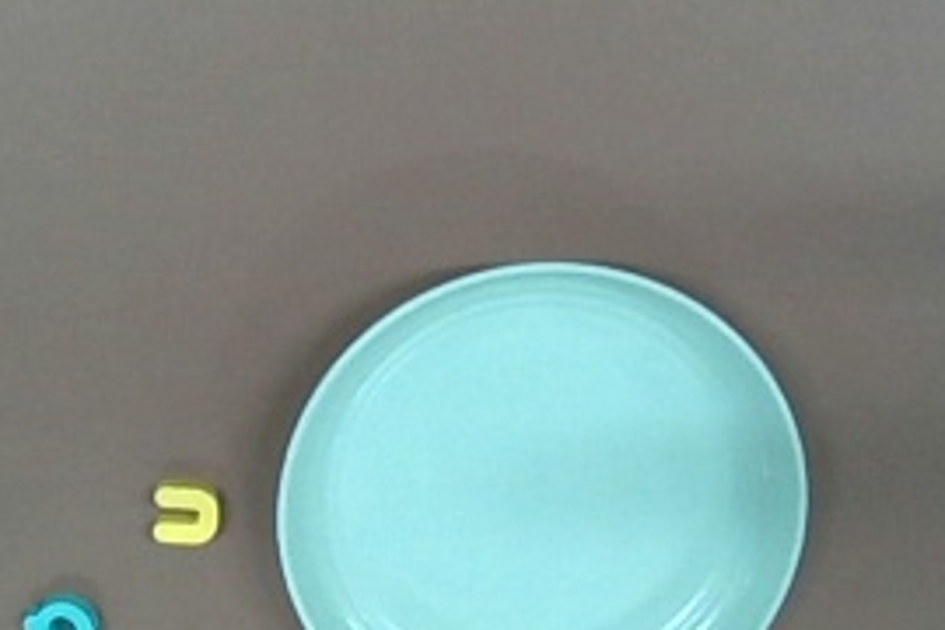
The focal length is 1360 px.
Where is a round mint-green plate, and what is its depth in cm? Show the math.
Position in the image: (544, 509)
Edges: (281, 507), (806, 507)
Apparent size = 806 − 281 = 525 px
True size ≈ 19.6 cm
Distance = focal length × true size ÷ apparent size = 1360 × 19.6 ÷ 525 = 50.8 cm
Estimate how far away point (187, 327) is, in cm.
50.0
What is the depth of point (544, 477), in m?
0.523
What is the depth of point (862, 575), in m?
0.546
